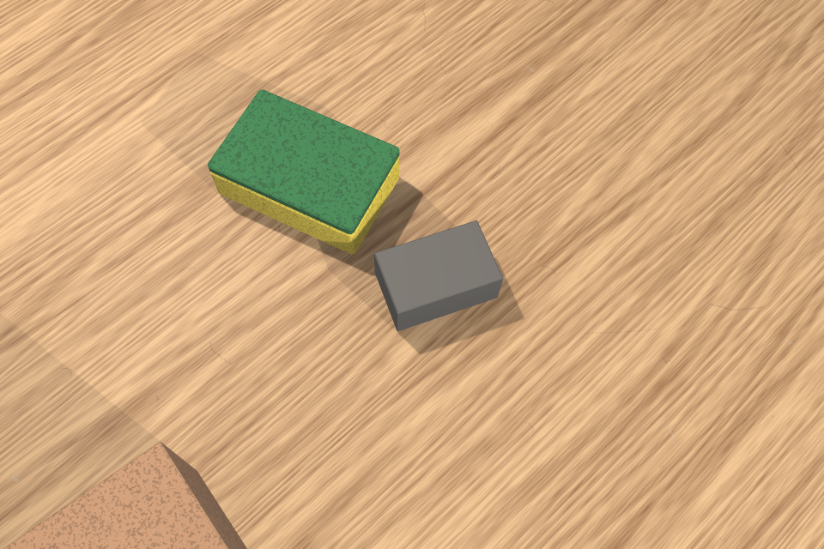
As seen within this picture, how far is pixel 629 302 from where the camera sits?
0.436 m

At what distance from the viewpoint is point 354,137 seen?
43.9 centimetres

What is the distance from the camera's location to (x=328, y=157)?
43.3cm

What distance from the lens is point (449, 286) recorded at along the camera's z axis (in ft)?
1.336

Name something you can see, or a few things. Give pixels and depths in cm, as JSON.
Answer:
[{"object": "block", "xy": [437, 274], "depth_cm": 41.0}]

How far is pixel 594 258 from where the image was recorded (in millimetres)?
446

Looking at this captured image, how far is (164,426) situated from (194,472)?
0.038 m

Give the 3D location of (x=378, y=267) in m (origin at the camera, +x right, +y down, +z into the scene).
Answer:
(-0.017, -0.004, 0.413)

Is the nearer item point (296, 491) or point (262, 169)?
point (296, 491)

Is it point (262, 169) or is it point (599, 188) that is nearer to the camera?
point (262, 169)

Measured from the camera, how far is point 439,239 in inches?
16.46

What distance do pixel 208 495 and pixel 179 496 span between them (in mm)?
49

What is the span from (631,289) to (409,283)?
0.414 ft

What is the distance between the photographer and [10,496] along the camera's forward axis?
1.271 ft

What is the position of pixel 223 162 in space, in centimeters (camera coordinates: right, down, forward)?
(-10.2, -6.1, 43.0)

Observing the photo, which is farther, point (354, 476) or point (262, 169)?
point (262, 169)

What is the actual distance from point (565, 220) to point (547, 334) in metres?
0.071

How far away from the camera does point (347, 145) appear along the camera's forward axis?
436 millimetres
